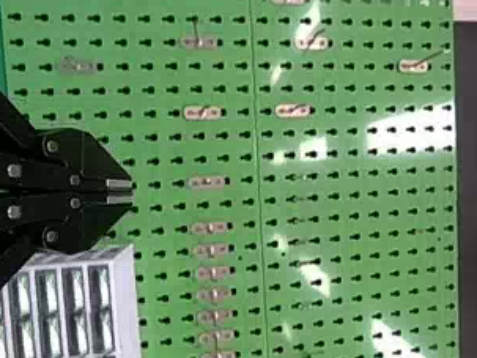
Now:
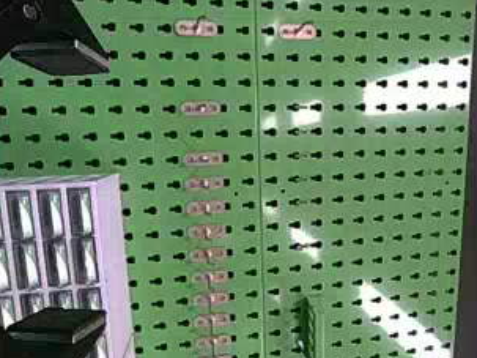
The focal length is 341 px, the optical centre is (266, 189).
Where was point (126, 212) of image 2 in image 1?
[139, 278]
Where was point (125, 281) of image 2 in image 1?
[138, 346]
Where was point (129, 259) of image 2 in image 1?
[142, 321]
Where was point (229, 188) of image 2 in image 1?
[233, 252]
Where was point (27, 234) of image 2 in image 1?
[52, 309]
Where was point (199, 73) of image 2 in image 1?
[204, 151]
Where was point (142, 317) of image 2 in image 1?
out of view
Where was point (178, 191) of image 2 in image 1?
[186, 257]
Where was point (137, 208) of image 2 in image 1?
[149, 275]
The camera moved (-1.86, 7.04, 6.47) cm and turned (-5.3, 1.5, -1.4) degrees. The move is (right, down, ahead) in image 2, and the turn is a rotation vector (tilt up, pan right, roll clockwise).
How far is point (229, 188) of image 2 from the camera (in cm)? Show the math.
Same point in image 1: (233, 252)
Lens distortion: small
With the camera's turn undone = (233, 252) rotated by (5.3, -1.5, 1.4) degrees = (223, 219)
Shift in y = 219 - 188 = 31 px
Pixels from centre = 219 - 189 = 30 px
Depth = (focal length * move down - pixels from centre * move ahead) / shift = (341 * 7.04 - 30 * 6.47) / 31 = (2400.64 - 194.1) / 31 = 2206.54 / 31 = 71.2 cm
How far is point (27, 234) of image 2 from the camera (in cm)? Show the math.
Same point in image 1: (52, 309)
Lens distortion: small
With the camera's turn undone = (52, 309) rotated by (5.3, -1.5, 1.4) degrees = (43, 271)
Shift in y = 271 - 234 = 37 px
Pixels from centre = 271 - 189 = 82 px
Depth = (focal length * move down - pixels from centre * move ahead) / shift = (341 * 7.04 - 82 * 6.47) / 37 = (2400.64 - 530.54) / 37 = 1870.1 / 37 = 50.5 cm
